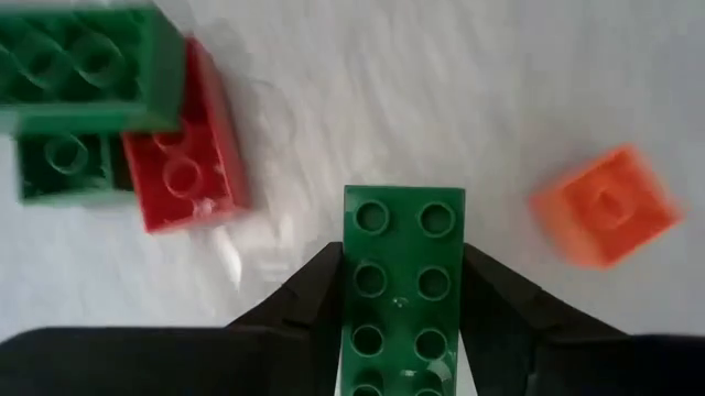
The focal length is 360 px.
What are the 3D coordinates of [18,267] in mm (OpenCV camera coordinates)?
(-138, 27, 144)

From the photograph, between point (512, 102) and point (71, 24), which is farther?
point (512, 102)

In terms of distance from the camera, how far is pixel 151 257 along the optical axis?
145mm

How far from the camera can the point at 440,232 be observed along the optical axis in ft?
0.293

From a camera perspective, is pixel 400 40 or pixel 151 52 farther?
pixel 400 40

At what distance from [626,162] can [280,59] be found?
13.8cm

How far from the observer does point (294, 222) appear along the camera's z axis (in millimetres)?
146

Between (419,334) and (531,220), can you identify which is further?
(531,220)

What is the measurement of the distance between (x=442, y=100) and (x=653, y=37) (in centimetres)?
9.7

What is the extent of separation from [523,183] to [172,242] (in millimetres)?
147

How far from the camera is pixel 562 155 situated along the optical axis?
0.150 metres

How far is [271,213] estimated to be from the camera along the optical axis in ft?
0.480

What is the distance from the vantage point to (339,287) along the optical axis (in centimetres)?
8.8

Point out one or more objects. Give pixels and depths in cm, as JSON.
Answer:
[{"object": "red block", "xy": [181, 165], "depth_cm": 12.2}, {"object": "orange block", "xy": [605, 206], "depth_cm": 12.6}, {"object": "long dark green block", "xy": [402, 288], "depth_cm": 9.0}]

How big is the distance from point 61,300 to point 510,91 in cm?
20.5

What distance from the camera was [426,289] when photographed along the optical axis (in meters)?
0.090

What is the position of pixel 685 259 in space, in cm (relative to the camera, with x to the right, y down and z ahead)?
(13.8, 2.4, 14.8)

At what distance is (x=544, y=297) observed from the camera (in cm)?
7.0
